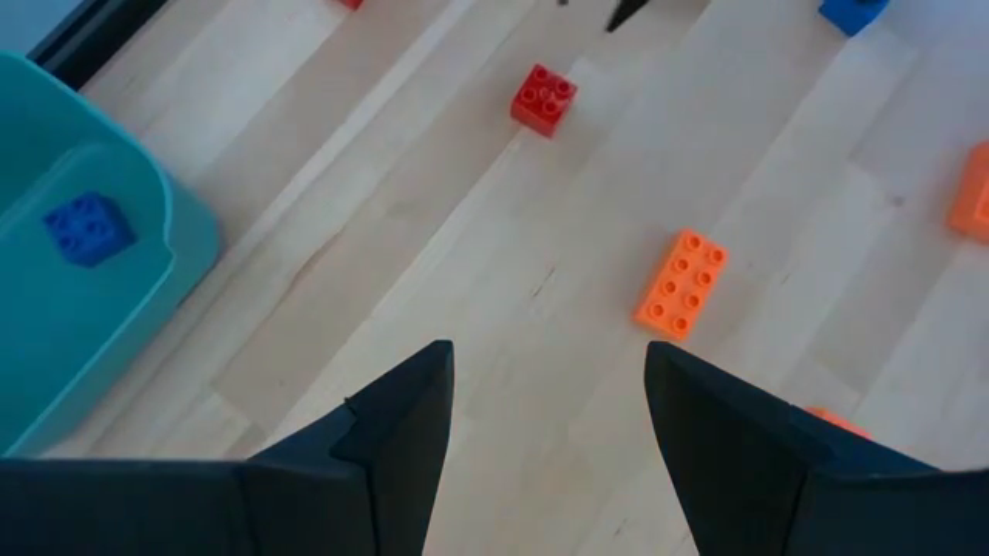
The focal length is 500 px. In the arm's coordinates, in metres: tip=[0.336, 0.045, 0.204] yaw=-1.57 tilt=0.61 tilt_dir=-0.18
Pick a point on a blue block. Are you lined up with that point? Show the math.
Blue block: at (85, 227)
Where the gripper would land if it went straight down: (476, 397)
Gap right in the image ≈ -0.228 m
Gap up in the image ≈ 0.094 m
Image right, in the arm's axes = (cos(yaw), sin(yaw)) = (cos(-1.57), sin(-1.57)) = (0.001, -1.000)
Image up, in the arm's axes = (-sin(yaw), cos(yaw)) = (1.000, 0.001)
Move = gap right × image right + gap up × image up = -0.228 × (0.001, -1.000) + 0.094 × (1.000, 0.001) = (0.094, 0.228) m
Target = tip + move = (0.336, 0.045) + (0.094, 0.228) = (0.430, 0.273) m
Length of the move = √(0.094² + 0.228²) = 0.247 m
Lined up (within 0.02 m)? 0.247 ≥ 0.02, so no
